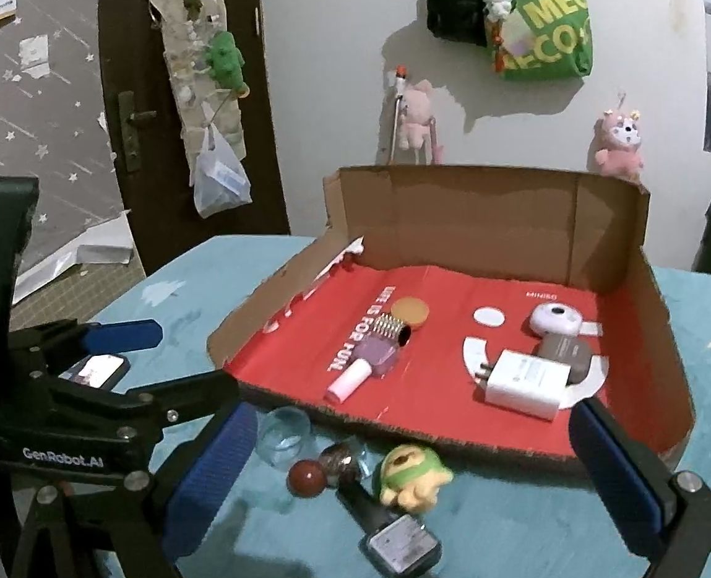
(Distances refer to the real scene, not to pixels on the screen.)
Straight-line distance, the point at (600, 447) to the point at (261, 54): one thousand seven hundred fifty-nine millimetres.
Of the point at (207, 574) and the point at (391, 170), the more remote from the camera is the point at (391, 170).
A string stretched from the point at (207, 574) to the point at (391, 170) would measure four hundred twenty-eight millimetres.
